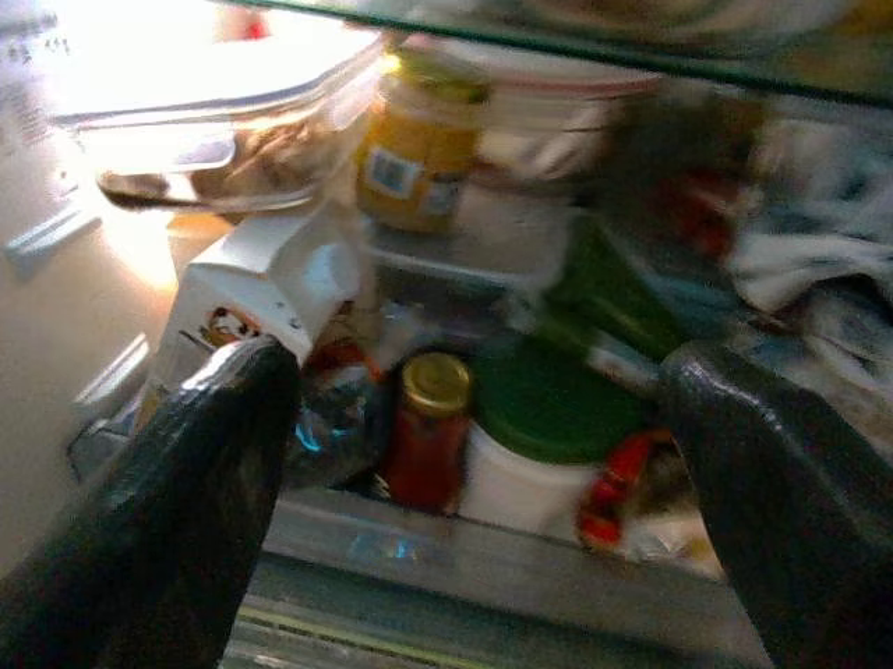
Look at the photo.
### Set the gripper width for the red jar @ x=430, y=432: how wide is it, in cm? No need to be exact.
4 cm.

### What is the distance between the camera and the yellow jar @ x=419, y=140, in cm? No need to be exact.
30 cm.

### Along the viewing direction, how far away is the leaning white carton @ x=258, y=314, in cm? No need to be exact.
26 cm.

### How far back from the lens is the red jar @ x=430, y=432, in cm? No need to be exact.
30 cm.

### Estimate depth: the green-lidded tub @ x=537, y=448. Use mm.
296 mm.

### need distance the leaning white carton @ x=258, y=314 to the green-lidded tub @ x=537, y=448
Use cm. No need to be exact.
16 cm.

